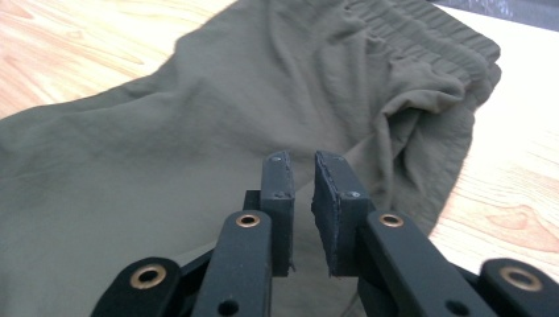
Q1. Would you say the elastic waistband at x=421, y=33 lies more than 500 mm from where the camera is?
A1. Nope

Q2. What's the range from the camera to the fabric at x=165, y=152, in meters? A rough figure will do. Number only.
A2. 0.20

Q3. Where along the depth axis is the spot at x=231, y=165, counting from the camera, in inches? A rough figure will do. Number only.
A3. 8

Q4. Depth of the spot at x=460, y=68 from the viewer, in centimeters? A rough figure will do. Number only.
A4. 20

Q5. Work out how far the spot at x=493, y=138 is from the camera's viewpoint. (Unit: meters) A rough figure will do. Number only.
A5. 0.19

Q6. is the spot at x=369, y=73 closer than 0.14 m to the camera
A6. Nope

